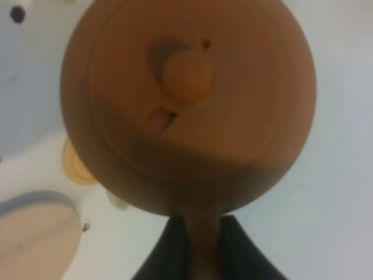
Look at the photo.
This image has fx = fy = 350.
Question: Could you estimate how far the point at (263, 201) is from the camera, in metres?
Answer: 0.397

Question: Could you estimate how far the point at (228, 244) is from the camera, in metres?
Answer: 0.095

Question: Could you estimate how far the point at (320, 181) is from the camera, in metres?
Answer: 0.387

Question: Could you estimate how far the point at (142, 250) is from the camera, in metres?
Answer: 0.409

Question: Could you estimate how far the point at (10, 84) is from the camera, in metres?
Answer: 0.177

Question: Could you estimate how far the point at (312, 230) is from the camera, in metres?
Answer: 0.413

